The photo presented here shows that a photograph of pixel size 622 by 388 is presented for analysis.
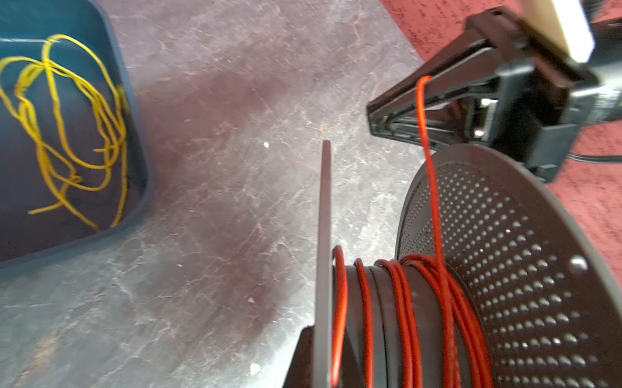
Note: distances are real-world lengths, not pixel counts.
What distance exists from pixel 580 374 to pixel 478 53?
15.0 centimetres

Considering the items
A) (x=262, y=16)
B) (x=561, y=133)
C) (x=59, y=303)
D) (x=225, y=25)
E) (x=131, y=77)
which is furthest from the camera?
(x=262, y=16)

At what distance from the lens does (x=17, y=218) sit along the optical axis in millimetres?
248

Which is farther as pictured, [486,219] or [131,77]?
[131,77]

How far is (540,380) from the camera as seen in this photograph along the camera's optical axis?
0.081 meters

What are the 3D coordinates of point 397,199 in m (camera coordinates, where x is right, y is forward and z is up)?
(0.139, 0.439, -0.008)

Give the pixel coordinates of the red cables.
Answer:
(435,200)

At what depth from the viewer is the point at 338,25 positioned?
0.524 metres

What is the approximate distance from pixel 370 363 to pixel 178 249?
246 mm

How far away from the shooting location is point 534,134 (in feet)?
0.470

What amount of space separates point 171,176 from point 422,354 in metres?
0.295

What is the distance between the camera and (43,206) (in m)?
0.257

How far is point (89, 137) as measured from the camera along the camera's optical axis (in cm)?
28.7

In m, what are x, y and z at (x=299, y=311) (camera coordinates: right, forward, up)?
(-0.012, 0.321, -0.124)

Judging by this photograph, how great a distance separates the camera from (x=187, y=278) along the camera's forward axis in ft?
0.944

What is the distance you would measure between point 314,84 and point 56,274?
377mm

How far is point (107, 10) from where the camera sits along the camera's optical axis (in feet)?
1.136

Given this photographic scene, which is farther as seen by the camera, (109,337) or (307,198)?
(307,198)
